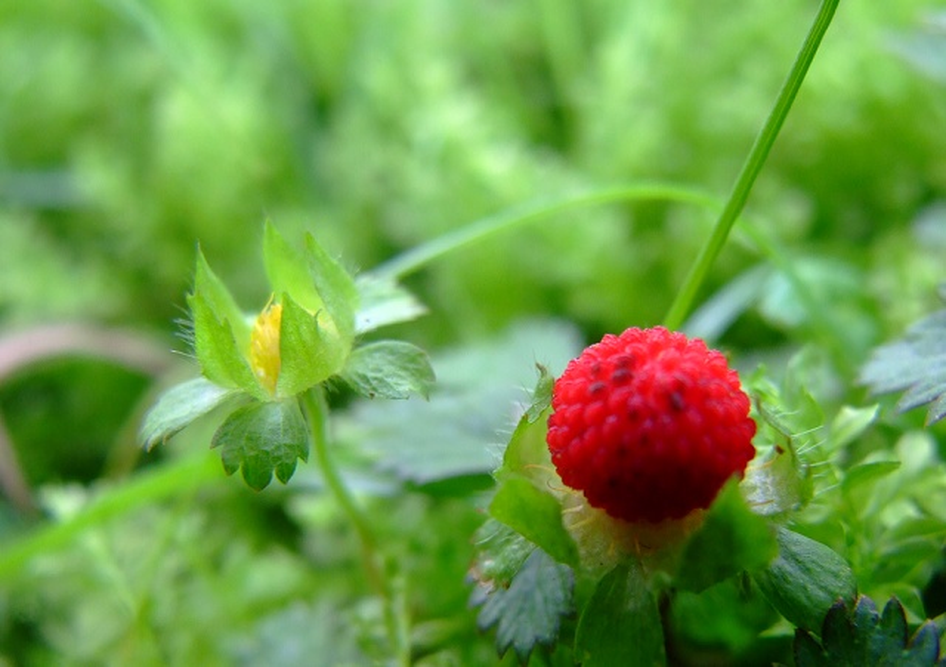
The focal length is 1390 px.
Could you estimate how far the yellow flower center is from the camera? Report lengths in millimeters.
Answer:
Around 92 millimetres.
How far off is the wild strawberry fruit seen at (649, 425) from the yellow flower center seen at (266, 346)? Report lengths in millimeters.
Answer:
The distance is about 27 millimetres.
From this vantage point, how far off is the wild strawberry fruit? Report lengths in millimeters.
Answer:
About 80 millimetres.
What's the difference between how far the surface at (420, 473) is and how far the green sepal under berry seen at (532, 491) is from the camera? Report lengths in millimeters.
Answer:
Roughly 28 millimetres farther from the camera.
